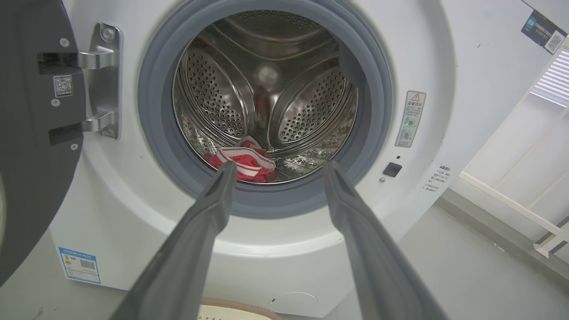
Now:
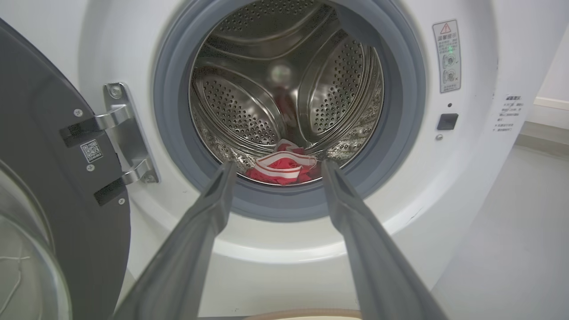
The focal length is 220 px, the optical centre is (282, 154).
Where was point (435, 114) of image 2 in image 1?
[385, 161]
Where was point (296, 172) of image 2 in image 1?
[255, 171]
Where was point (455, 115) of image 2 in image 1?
[399, 167]
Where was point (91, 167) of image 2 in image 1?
[56, 102]
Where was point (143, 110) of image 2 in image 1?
[130, 63]
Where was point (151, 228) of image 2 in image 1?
[92, 182]
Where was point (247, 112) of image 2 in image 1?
[223, 98]
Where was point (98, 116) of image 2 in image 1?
[81, 53]
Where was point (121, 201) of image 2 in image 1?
[73, 146]
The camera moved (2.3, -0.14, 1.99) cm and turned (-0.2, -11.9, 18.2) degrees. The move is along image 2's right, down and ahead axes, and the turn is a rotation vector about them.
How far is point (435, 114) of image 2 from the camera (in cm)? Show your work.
Same point in image 1: (385, 161)
Lens distortion: small
Corrected for the turn = (385, 161) rotated by (0.2, 11.9, -18.2) degrees = (443, 116)
Shift in x = 443 - 435 = 8 px, too small to triangulate
Depth ≈ 28.2 cm
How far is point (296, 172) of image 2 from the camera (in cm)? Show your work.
Same point in image 1: (255, 171)
Lens distortion: small
Corrected for the turn = (255, 171) rotated by (0.2, 11.9, -18.2) degrees = (307, 171)
Shift in x = 307 - 296 = 11 px
Pixels from centre = 307 - 282 = 25 px
Depth = (focal length · move right - pixels from centre · move ahead) / shift = (220 · 2.3 - 25 · 1.99) / 11 = (506 - 49.75) / 11 = 456.25 / 11 = 41.5 cm
